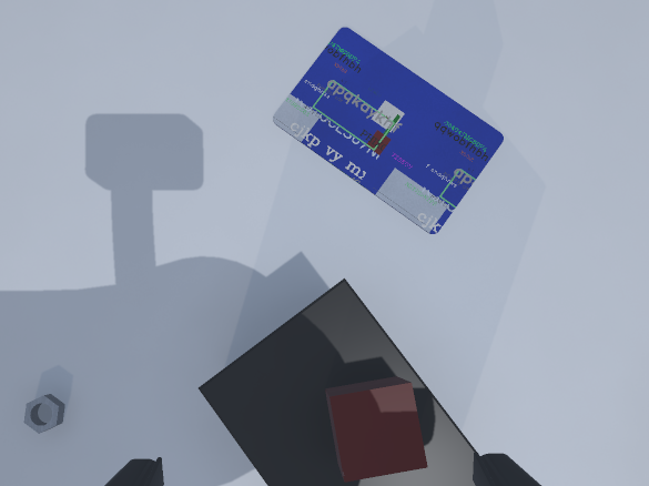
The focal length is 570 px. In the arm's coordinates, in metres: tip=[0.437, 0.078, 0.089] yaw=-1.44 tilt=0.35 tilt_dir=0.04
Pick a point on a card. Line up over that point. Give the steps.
Card: at (388, 130)
Where the gripper would land: (311, 438)
Error right in the image ≈ 0.038 m
Error up in the image ≈ 0.116 m
Image right, in the arm's axes = (cos(yaw), sin(yaw)) = (cos(-1.44), sin(-1.44)) = (0.130, -0.991)
Image up, in the arm's axes = (-sin(yaw), cos(yaw)) = (0.991, 0.130)
Move = error right × image right + error up × image up = 0.038 × (0.130, -0.991) + 0.116 × (0.991, 0.130) = (0.120, -0.023) m
Target = tip + move = (0.437, 0.078) + (0.120, -0.023) = (0.557, 0.055) m
Distance to move = √(0.120² + (-0.023)²) = 0.122 m
Lined up already (within 0.02 m)? 0.122 ≥ 0.02, so no
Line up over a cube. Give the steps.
Cube: at (375, 428)
Where the gripper would land: (311, 438)
Error right in the image ≈ 0.017 m
Error up in the image ≈ 0.006 m
Image right, in the arm's axes = (cos(yaw), sin(yaw)) = (cos(-1.44), sin(-1.44)) = (0.130, -0.991)
Image up, in the arm's axes = (-sin(yaw), cos(yaw)) = (0.991, 0.130)
Move = error right × image right + error up × image up = 0.017 × (0.130, -0.991) + 0.006 × (0.991, 0.130) = (0.008, -0.016) m
Target = tip + move = (0.437, 0.078) + (0.008, -0.016) = (0.445, 0.062) m
Distance to move = √(0.008² + (-0.016)²) = 0.018 m
Lined up already (within 0.02 m)? 0.018 < 0.02, so yes
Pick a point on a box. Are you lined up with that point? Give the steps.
Box: at (297, 419)
Where the gripper would land: (311, 438)
Error right in the image ≈ -0.003 m
Error up in the image ≈ 0.005 m
Image right, in the arm's axes = (cos(yaw), sin(yaw)) = (cos(-1.44), sin(-1.44)) = (0.130, -0.991)
Image up, in the arm's axes = (-sin(yaw), cos(yaw)) = (0.991, 0.130)
Move = error right × image right + error up × image up = -0.003 × (0.130, -0.991) + 0.005 × (0.991, 0.130) = (0.005, 0.004) m
Target = tip + move = (0.437, 0.078) + (0.005, 0.004) = (0.442, 0.082) m
Distance to move = √(0.005² + 0.004²) = 0.006 m
Lined up (within 0.02 m)? 0.006 < 0.02, so yes
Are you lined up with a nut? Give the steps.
Nut: at (34, 418)
Where the gripper would land: (311, 438)
Error right in the image ≈ -0.108 m
Error up in the image ≈ -0.001 m
Image right, in the arm's axes = (cos(yaw), sin(yaw)) = (cos(-1.44), sin(-1.44)) = (0.130, -0.991)
Image up, in the arm's axes = (-sin(yaw), cos(yaw)) = (0.991, 0.130)
Move = error right × image right + error up × image up = -0.108 × (0.130, -0.991) + (-0.001) × (0.991, 0.130) = (-0.015, 0.107) m
Target = tip + move = (0.437, 0.078) + (-0.015, 0.107) = (0.422, 0.185) m
Distance to move = √((-0.015)² + 0.107²) = 0.108 m
Lined up (within 0.02 m)? 0.108 ≥ 0.02, so no
